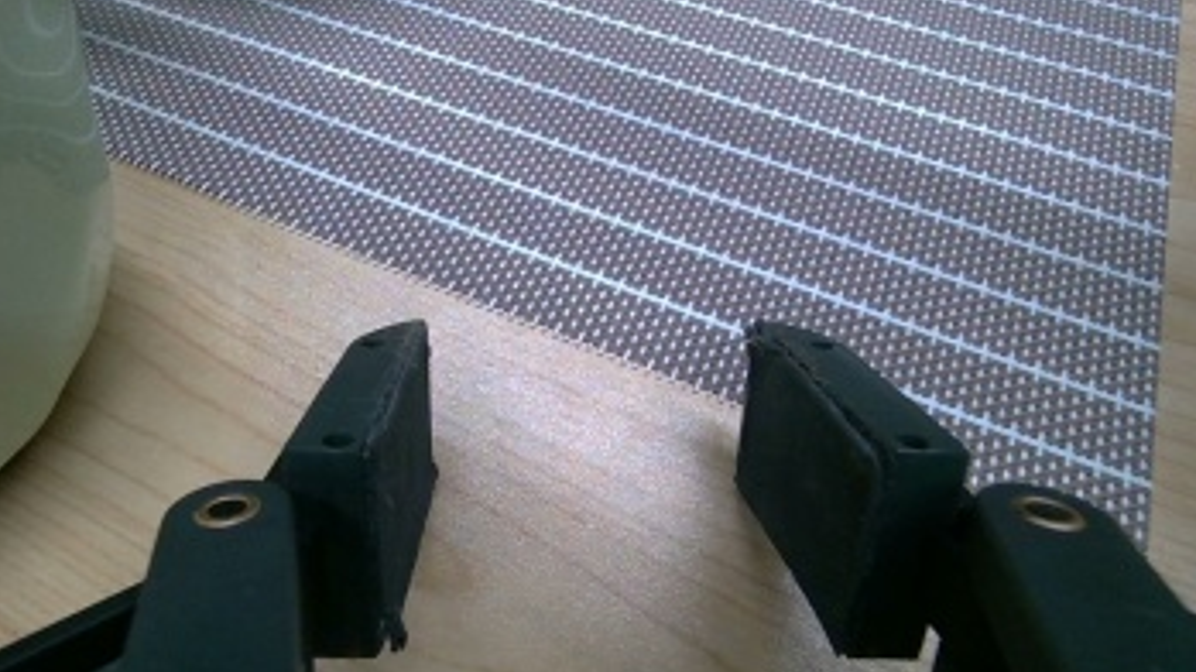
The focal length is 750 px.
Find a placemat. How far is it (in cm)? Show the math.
Pixel: (666, 142)
Edges: (193, 187), (1164, 245)
Size in pixels = √((1164 - 193)² + (245 - 187)²) = 973 px
Physical size ≈ 17.3 cm
Distance = focal length × physical size / size in pixels = 750 × 17.3 / 973 = 13.3 cm
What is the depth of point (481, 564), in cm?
10.3
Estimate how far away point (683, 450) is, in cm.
11.1
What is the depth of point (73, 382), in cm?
11.8
